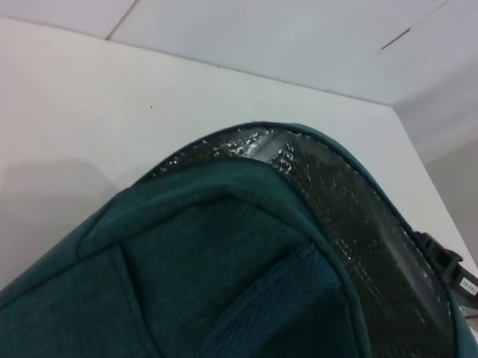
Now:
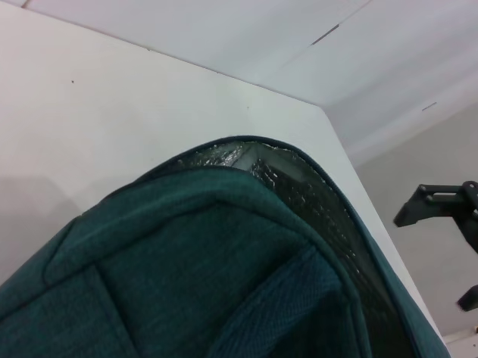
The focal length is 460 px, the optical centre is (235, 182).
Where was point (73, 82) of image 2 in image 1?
[151, 106]
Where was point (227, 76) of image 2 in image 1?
[294, 85]
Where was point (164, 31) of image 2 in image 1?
[234, 49]
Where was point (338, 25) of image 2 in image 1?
[409, 29]
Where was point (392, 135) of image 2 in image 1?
[468, 130]
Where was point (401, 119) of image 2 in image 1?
out of view
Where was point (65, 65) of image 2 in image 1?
[144, 91]
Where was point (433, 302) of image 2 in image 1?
out of view
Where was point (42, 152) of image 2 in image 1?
[126, 177]
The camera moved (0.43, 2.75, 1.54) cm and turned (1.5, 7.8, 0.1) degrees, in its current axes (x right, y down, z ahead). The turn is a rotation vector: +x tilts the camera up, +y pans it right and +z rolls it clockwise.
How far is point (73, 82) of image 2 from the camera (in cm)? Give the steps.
Match in image 1: (151, 106)
Lens distortion: small
With the camera's turn undone = (151, 106) rotated by (-1.5, -7.8, -0.1) degrees = (85, 116)
Shift in y = 116 - 82 = 34 px
Pixels from centre = 116 - 182 = -66 px
Depth = (focal length · move down - pixels from centre · move ahead) / shift = (460 · 2.75 - (-66) · 1.54) / 34 = (1265 - (-101.64)) / 34 = 1366.64 / 34 = 40.2 cm
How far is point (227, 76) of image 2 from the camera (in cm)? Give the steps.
Match in image 1: (294, 85)
Lens distortion: small
With the camera's turn undone = (294, 85) rotated by (-1.5, -7.8, -0.1) degrees = (231, 98)
Shift in y = 98 - 76 = 22 px
Pixels from centre = 98 - 182 = -84 px
Depth = (focal length · move down - pixels from centre · move ahead) / shift = (460 · 2.75 - (-84) · 1.54) / 22 = (1265 - (-129.36)) / 22 = 1394.36 / 22 = 63.4 cm
